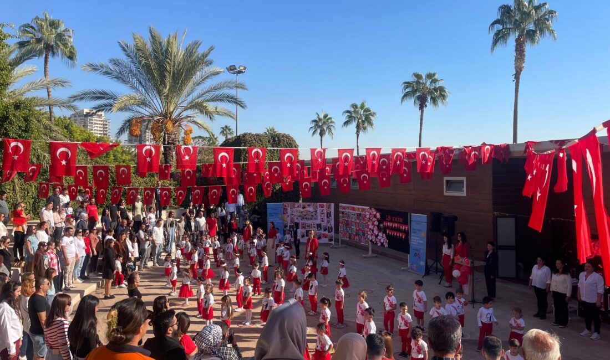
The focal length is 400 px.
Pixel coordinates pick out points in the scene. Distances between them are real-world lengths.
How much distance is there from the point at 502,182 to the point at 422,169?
2.74m

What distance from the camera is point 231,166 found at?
13.5m

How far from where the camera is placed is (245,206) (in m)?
23.8

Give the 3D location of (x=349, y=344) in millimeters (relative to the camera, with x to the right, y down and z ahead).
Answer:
(444, 1640, 4000)

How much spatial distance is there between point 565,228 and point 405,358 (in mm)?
7699

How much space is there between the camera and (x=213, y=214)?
20.2 metres

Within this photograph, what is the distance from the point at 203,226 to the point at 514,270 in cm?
1283

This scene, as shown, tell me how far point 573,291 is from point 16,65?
74.3 feet

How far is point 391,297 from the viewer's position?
29.7 feet

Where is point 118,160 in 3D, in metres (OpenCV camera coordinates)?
(-20.60, -2.11, 44.41)

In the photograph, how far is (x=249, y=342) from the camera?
9180 mm

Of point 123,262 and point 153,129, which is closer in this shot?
point 123,262

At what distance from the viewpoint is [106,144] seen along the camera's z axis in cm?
1174

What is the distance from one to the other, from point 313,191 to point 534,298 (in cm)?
1520

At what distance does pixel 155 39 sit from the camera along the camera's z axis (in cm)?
1758

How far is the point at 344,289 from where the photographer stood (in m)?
13.1

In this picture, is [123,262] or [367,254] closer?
[123,262]

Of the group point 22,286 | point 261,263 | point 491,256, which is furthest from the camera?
point 261,263

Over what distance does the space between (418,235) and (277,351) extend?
13412 millimetres

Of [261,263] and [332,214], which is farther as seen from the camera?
[332,214]

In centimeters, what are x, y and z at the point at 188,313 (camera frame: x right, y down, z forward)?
(-318, 367, 1102)

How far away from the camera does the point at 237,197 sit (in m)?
17.3

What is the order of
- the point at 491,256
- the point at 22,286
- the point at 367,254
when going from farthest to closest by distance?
the point at 367,254, the point at 491,256, the point at 22,286
